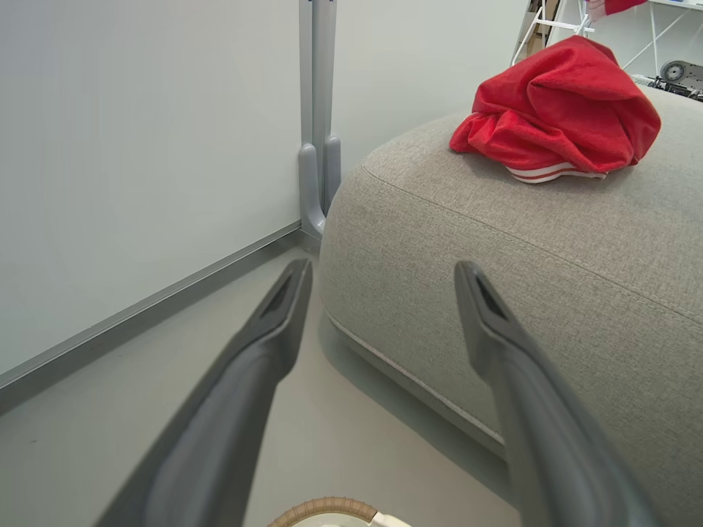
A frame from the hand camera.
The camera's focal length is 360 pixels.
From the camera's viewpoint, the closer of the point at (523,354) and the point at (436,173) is the point at (523,354).
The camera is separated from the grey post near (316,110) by 656 mm.
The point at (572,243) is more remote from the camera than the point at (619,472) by 239 mm.
